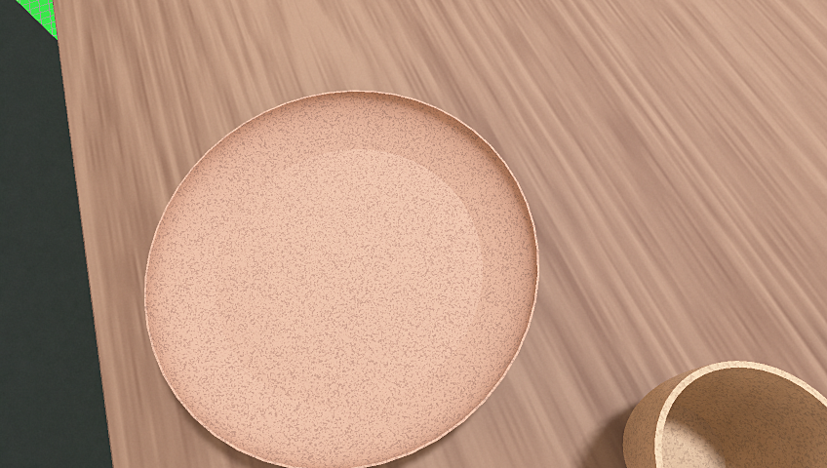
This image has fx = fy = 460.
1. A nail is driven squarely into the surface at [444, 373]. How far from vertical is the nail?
28°
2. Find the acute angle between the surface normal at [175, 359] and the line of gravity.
53°
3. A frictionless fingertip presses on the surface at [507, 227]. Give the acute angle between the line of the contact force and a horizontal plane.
52°
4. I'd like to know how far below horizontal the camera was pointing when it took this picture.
68°
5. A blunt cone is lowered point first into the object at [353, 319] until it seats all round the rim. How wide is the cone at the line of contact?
22 cm
